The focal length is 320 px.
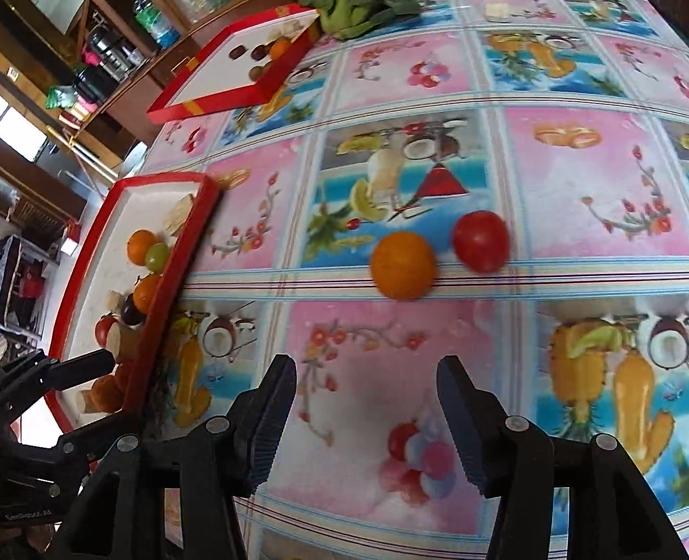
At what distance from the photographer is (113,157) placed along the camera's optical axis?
63.09 inches

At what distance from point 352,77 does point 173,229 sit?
0.224 meters

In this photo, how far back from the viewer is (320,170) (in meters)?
0.241

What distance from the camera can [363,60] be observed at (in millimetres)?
287

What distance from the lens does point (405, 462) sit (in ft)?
0.471

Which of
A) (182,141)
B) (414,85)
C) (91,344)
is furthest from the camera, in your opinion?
(182,141)

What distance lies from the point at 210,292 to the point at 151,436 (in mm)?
138

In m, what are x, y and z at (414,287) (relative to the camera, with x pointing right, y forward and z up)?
(0.034, 0.157, -0.004)

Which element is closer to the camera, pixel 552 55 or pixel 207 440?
pixel 207 440

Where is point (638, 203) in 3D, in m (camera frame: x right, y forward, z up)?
(0.185, 0.137, 0.049)

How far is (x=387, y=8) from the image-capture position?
0.931ft

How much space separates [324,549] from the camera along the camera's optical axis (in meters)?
0.135

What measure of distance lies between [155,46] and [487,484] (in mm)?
1735

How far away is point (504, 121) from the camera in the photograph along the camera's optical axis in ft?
0.637

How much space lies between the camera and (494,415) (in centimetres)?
7.7

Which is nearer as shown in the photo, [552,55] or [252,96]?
[552,55]

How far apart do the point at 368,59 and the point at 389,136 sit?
0.452 feet

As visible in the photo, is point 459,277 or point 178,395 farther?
point 178,395

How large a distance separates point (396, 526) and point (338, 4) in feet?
1.550

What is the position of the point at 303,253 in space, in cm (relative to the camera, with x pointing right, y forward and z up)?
(-2.8, 21.8, 1.8)

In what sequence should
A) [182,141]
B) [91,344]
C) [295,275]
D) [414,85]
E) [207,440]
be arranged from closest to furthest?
[207,440], [295,275], [414,85], [91,344], [182,141]

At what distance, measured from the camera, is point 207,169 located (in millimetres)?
312

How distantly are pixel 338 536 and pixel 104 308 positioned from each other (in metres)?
0.323
